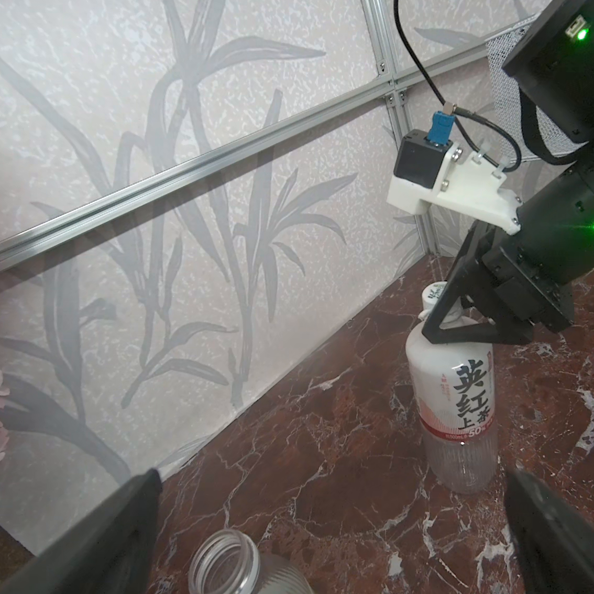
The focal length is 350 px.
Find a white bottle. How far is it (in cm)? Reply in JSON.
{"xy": [451, 369], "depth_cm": 29.6}
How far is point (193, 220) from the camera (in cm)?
59.2
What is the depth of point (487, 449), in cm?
35.6
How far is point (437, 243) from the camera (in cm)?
93.7
